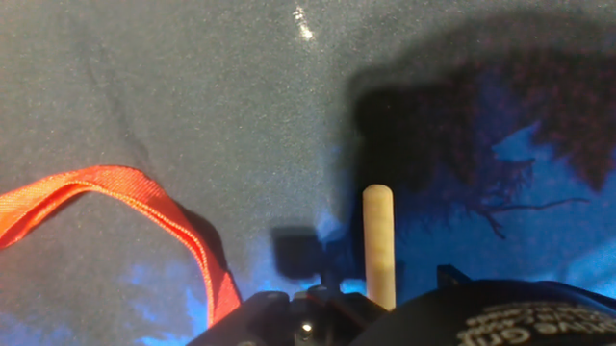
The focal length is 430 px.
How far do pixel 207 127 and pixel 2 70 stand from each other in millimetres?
103

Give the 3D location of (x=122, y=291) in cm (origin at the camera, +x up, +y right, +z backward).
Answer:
(-6.5, -10.7, -24.4)

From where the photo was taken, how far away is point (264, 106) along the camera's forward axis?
21.6 centimetres

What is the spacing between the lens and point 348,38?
0.208 m

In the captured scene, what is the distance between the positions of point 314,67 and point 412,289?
13.1cm

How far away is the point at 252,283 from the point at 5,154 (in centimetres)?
14.4

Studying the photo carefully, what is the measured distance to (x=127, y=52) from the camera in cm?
21.0

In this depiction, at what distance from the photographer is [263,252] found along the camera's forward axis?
23.6 cm

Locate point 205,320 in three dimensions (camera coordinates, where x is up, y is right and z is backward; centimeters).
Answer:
(-8.3, -6.2, -24.7)

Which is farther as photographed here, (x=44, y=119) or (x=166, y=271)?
(x=166, y=271)

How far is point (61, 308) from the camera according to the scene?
247 mm

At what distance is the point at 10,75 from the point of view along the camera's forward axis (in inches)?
8.41

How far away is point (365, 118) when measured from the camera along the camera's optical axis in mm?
217

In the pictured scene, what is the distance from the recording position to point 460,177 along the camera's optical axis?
0.224 metres

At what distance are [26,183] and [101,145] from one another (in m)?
0.046

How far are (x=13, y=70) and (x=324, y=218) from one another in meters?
0.171

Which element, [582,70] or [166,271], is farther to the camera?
[166,271]

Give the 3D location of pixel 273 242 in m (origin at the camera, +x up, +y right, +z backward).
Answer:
(-0.037, -0.022, -0.234)

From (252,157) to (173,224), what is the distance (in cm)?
5.0

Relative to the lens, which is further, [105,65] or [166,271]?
[166,271]

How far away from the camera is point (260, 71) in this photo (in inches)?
8.35
